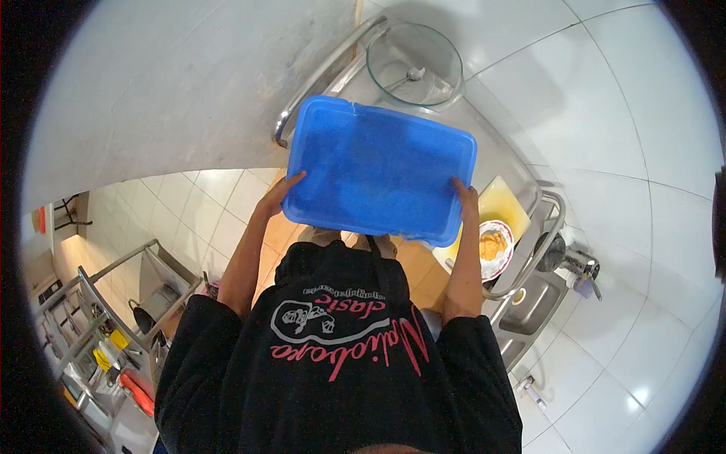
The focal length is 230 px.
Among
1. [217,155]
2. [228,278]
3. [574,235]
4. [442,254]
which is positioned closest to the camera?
[228,278]

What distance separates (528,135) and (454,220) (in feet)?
1.303

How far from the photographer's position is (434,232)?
2.081 feet

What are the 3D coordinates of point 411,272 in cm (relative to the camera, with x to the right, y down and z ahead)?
(21.5, 28.0, 139.4)

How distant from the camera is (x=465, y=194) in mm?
533

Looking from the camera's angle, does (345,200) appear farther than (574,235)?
No

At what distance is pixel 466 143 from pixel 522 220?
35.5 cm

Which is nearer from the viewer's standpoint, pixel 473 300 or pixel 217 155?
pixel 473 300

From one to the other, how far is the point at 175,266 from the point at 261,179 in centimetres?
91.9

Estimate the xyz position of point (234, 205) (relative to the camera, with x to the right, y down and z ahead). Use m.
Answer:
(-0.853, -0.125, 1.201)

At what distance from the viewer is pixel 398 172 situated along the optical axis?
0.583 m

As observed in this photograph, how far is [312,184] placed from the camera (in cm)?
55.6

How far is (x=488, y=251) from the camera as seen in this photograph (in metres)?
0.659

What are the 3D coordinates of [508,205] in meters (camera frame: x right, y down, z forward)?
(0.435, -0.068, 0.677)

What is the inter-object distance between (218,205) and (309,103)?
108.9cm

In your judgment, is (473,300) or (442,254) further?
(442,254)

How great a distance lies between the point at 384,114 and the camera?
0.535 m

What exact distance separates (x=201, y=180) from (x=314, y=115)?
3.720 feet

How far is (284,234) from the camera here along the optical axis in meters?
1.299

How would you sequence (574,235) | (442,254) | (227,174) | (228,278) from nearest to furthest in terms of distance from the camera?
(228,278), (442,254), (574,235), (227,174)

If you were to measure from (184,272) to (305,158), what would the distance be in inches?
55.35

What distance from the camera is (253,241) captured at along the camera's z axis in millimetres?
425

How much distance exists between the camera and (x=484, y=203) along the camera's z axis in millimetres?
670
